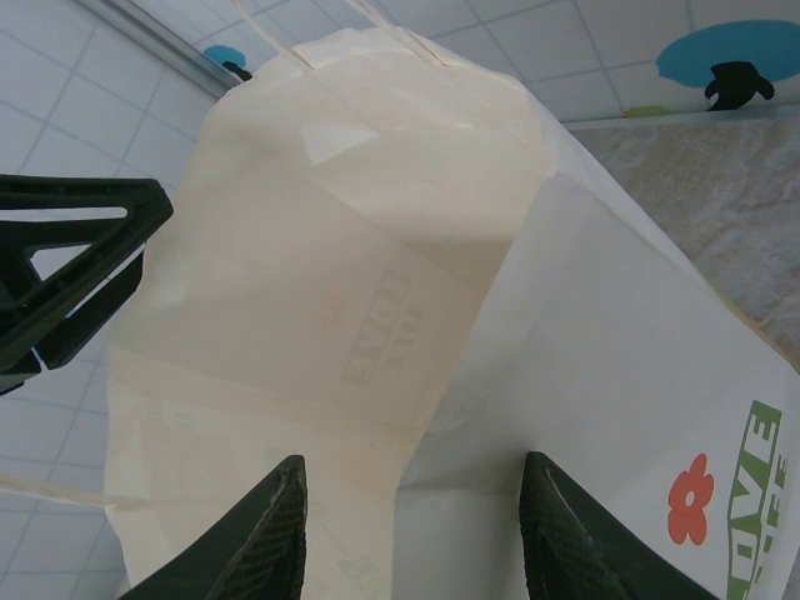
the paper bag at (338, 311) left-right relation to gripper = left
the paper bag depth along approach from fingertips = 0.16 m
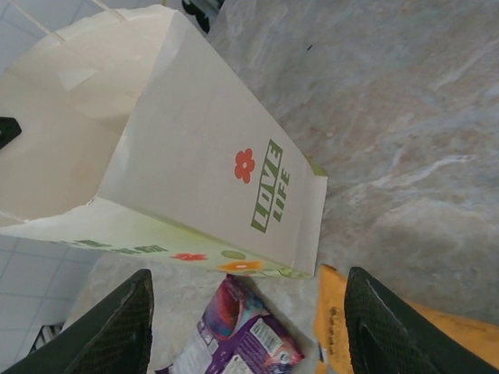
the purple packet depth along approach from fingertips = 0.17 m
